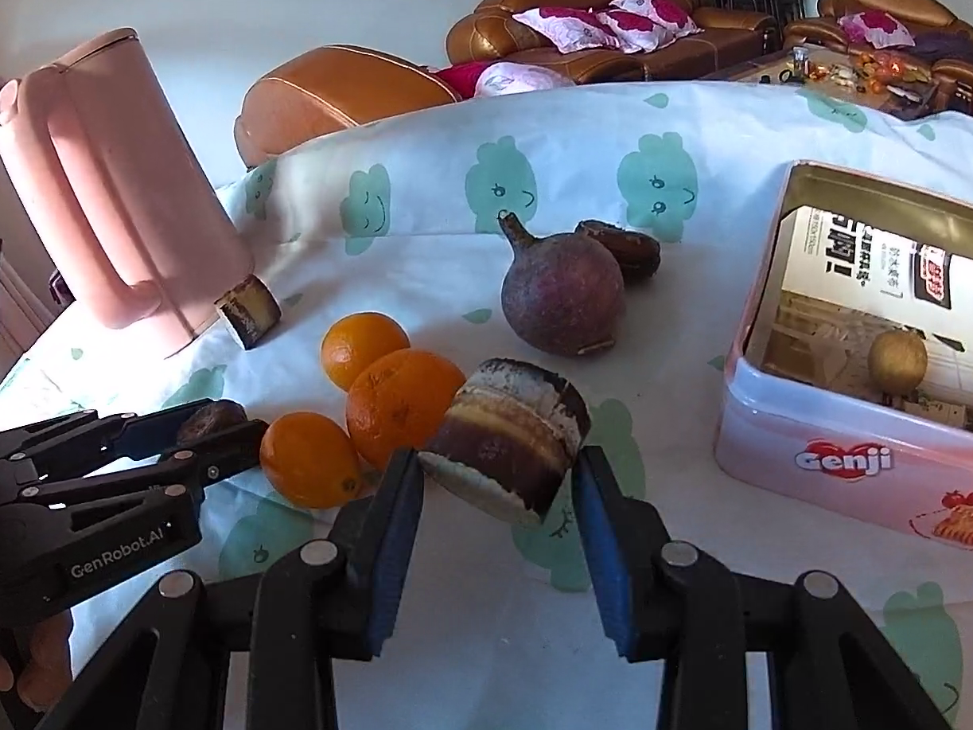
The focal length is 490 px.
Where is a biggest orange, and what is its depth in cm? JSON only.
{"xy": [398, 402], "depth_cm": 15.5}
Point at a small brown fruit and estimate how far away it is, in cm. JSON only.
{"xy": [897, 355], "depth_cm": 13.1}
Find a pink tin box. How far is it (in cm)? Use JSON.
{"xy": [879, 462], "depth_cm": 9.9}
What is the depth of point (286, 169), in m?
0.338
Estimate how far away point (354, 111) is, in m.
1.019
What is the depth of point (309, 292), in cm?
28.5
